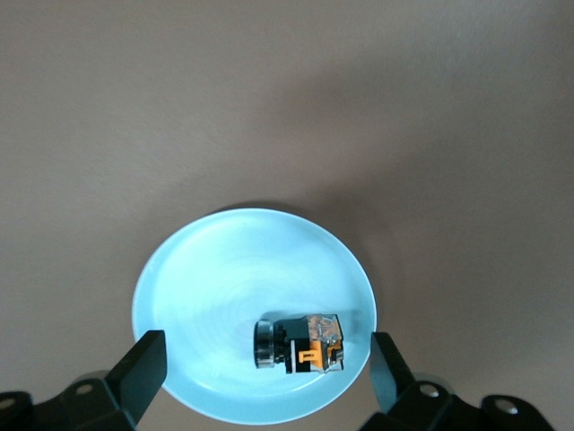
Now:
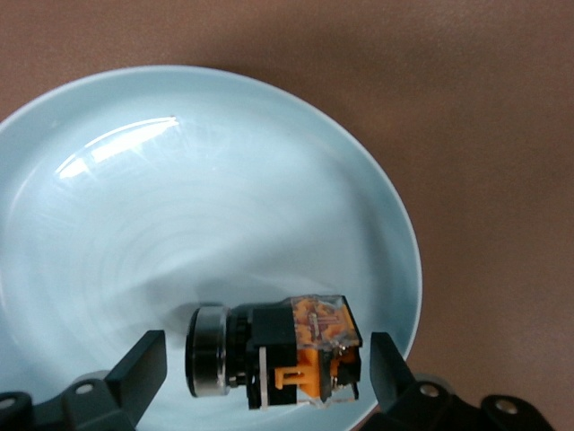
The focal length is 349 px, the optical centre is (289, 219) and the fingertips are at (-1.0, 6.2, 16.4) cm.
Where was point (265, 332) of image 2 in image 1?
[293, 333]
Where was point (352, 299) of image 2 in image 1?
[341, 316]
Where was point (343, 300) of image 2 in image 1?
[336, 316]
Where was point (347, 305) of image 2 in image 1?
[337, 319]
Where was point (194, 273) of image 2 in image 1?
[255, 302]
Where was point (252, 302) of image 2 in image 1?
[286, 318]
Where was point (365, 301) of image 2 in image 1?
[348, 317]
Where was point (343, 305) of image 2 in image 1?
[335, 319]
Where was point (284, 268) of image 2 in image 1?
[303, 299]
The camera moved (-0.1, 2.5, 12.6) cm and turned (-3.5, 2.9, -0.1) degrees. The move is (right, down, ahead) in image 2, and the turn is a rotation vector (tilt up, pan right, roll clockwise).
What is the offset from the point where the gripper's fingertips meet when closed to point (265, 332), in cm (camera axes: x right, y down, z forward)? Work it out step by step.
Same point in image 1: (293, 333)
Lens distortion: small
Corrected for the turn = (293, 333) rotated by (3.5, -2.9, 0.1) degrees = (275, 310)
Parallax in y = 310 - 332 = -22 px
Pixels from centre = 310 - 219 = 91 px
Depth = (focal length * move down - pixels from centre * move ahead) / parallax = (349 * 2.5 - 91 * 12.6) / (-22) = (872.5 - 1146.6) / (-22) = -274.1 / (-22) = 12.5 cm
Right of the camera = (x - centre x) * depth / focal length = (265 - 289) * 12.5 / 349 = -0.9 cm
Down from the camera = (y - centre y) * depth / focal length = (332 - 219) * 12.5 / 349 = 4.0 cm
Offset = (right, down, depth) - fingertips = (-0.9, 4.0, 12.5) - (-1.0, 6.2, 16.4) = (0.1, -2.2, -3.9) cm
Is that point where the fingertips would close? no
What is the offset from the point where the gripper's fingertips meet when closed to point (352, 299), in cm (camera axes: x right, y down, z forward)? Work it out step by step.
Same point in image 1: (341, 316)
Lens distortion: small
Corrected for the turn = (341, 316) rotated by (3.5, -2.9, 0.1) degrees = (322, 293)
Parallax in x = 322 - 352 = -30 px
Pixels from centre = 322 - 289 = 33 px
Depth = (focal length * move right - pixels from centre * move ahead) / parallax = (349 * (-0.1) - 33 * 12.6) / (-30) = (-34.9 - 415.8) / (-30) = -450.7 / (-30) = 15.0 cm
Right of the camera = (x - centre x) * depth / focal length = (352 - 289) * 15.0 / 349 = 2.7 cm
Down from the camera = (y - centre y) * depth / focal length = (299 - 219) * 15.0 / 349 = 3.4 cm
Offset = (right, down, depth) - fingertips = (2.7, 3.4, 15.0) - (-1.0, 6.2, 16.4) = (3.7, -2.8, -1.4) cm
Is that point where the fingertips would close? no
